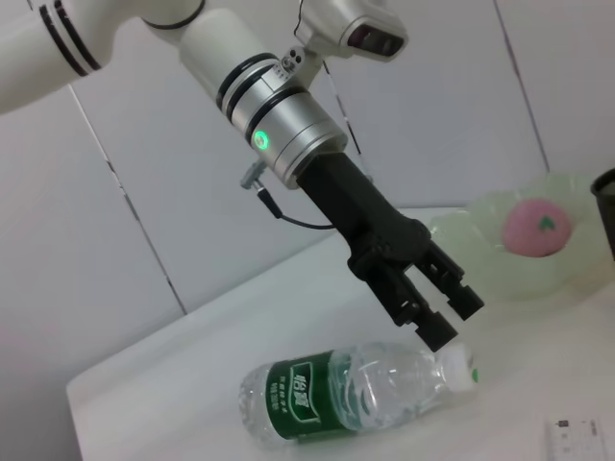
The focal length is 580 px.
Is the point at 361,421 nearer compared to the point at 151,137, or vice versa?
the point at 361,421

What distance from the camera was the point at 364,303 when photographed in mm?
668

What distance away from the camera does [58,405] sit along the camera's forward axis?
87.4 cm

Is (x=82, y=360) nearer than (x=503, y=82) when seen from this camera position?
No

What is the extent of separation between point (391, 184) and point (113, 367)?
1.771 feet

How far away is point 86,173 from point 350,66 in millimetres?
450

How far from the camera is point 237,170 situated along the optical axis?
38.31 inches

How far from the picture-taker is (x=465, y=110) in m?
0.79

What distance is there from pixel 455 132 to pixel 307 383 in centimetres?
51.7

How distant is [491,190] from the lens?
2.685ft

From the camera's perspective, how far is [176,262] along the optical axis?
0.94 metres

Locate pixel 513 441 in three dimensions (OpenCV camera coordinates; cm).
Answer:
(12.2, 12.8, 35.7)

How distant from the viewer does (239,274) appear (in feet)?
3.24

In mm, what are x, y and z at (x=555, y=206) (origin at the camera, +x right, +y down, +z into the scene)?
(245, -25, 594)

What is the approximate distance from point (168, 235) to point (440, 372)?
621mm

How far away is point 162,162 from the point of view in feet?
3.02

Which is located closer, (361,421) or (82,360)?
(361,421)
